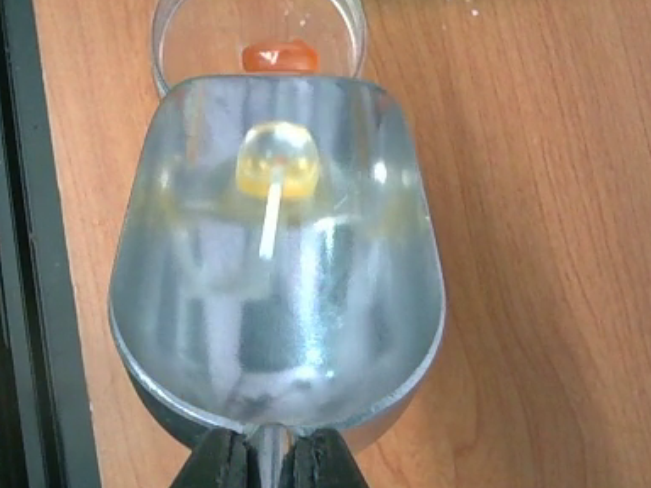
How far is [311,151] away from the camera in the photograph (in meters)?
0.147

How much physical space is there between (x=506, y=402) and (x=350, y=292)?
0.632 ft

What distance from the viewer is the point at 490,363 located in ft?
0.975

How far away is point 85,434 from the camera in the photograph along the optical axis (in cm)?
27.6

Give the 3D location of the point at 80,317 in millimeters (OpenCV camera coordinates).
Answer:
(-107, 32, 281)

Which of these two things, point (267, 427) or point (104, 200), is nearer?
point (267, 427)

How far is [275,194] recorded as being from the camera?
5.55 inches

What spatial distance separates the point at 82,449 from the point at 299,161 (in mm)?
193

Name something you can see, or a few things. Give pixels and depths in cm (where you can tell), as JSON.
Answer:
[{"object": "orange candy", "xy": [275, 56]}, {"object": "clear jar", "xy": [170, 11]}, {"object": "silver scoop", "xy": [275, 283], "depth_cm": 12.8}]

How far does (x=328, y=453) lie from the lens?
8.3 cm

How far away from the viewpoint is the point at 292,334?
0.395 ft

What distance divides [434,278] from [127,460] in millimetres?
199

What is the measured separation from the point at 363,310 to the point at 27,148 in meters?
0.232

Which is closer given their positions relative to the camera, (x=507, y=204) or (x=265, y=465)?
(x=265, y=465)

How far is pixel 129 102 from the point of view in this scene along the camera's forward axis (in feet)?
0.980

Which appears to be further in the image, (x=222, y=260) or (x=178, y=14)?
(x=178, y=14)

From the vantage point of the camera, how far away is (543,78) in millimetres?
322

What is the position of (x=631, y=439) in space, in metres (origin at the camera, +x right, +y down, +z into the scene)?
(0.131, 0.084, 0.298)
